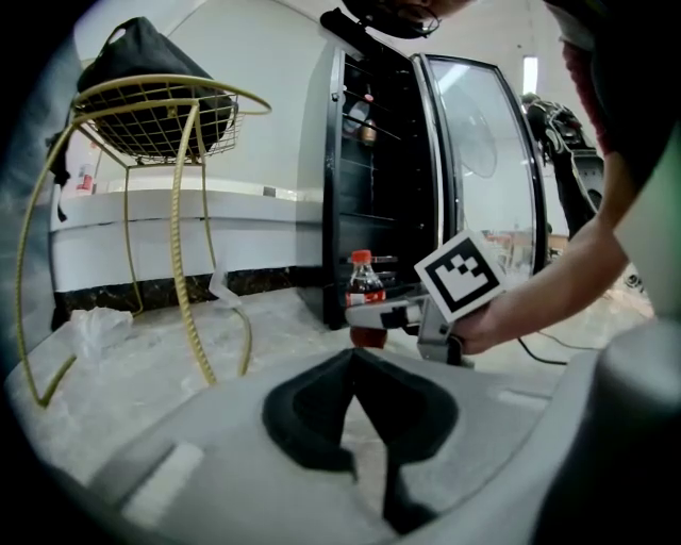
> Can you tell how far the spot at (452, 212) is from the camera? Tell me briefly.
Estimated at 15.9in.
> Can you tell how far the spot at (230, 218) is from the camera? Tell me briefly.
Estimated at 20.0in.
> Can you tell how far the spot at (238, 249) is from the camera? Tell me briefly.
Estimated at 21.7in.
> Can you tell how far the spot at (361, 193) is from the camera? Tell me briefly.
Estimated at 26.7in.
> Can you tell how far the spot at (217, 281) is from the camera? Tell me briefly.
Estimated at 14.8in.
